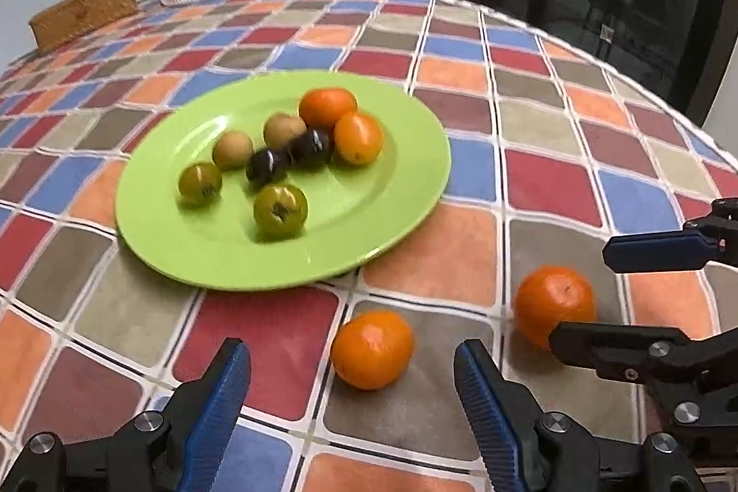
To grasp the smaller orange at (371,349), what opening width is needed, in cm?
3.2 cm
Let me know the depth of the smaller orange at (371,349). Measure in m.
0.147 m
